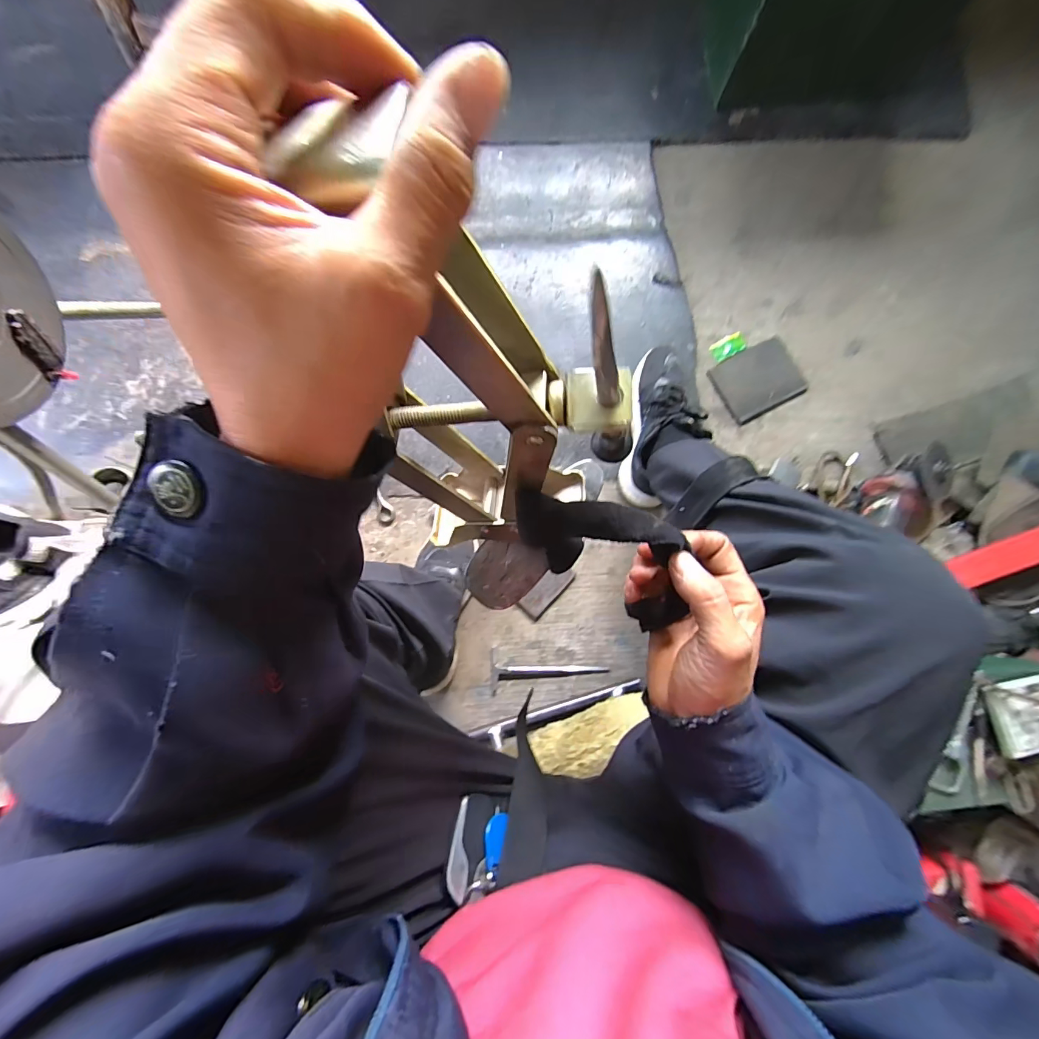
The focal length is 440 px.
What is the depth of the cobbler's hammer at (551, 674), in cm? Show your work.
Edge pixels: (492, 686), (609, 667)
True span parallel to the image plane ≈ 19.2 cm
Span in the image = √((609 - 492)² + (686 - 667)²) = 119 px
Depth = focal length · true span / span in the image = 440 · 19.2 / 119 = 71.0 cm
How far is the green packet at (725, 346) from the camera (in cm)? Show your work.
Edge pixels: (710, 356), (745, 337)
True span parallel to the image plane ≈ 7.0 cm
Span in the image = √((745 - 710)² + (356 - 337)²) = 40 px
Depth = focal length · true span / span in the image = 440 · 7.0 / 40 = 77.0 cm
